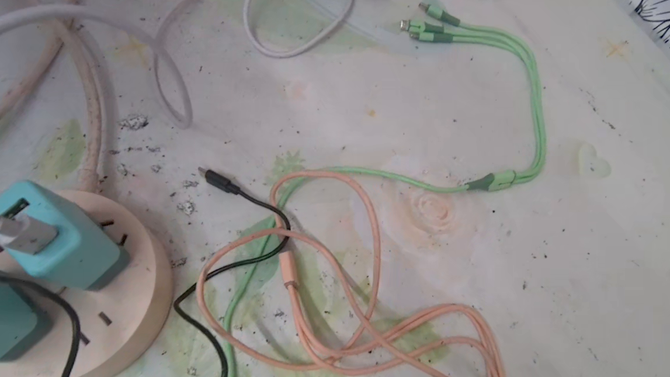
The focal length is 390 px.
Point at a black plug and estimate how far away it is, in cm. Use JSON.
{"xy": [215, 178], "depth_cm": 26.0}
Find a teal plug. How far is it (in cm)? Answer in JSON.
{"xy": [79, 261], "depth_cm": 18.1}
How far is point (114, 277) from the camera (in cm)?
21.4
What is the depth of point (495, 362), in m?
0.27
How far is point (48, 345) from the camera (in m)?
0.20
